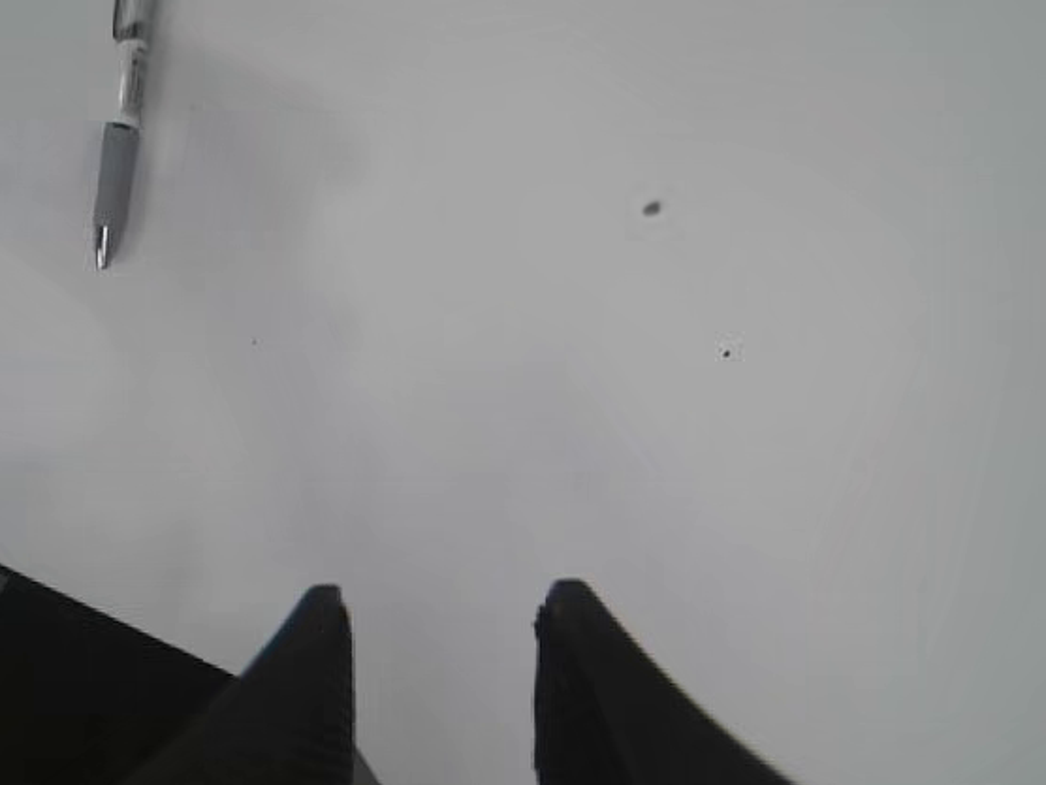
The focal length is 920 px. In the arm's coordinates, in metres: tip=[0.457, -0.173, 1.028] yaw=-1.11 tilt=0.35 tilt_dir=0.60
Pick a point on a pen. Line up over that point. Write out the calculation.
Pen: pixel (121, 159)
Going straight down, the gripper lands at: (459, 430)
Offset right in the picture ≈ -0.130 m
Offset up in the picture ≈ 0.106 m
Picture right, in the arm's axes = (cos(yaw), sin(yaw)) = (cos(-1.11), sin(-1.11)) = (0.445, -0.896)
Picture up, in the arm's axes = (-sin(yaw), cos(yaw)) = (0.896, 0.445)
Move = offset right × picture right + offset up × picture up = -0.130 × (0.445, -0.896) + 0.106 × (0.896, 0.445) = (0.037, 0.164) m
Target = tip + move = (0.457, -0.173) + (0.037, 0.164) = (0.494, -0.009) m
Length of the move = √(0.037² + 0.164²) = 0.168 m
Already lined up (within 0.02 m)? 0.168 ≥ 0.02, so no
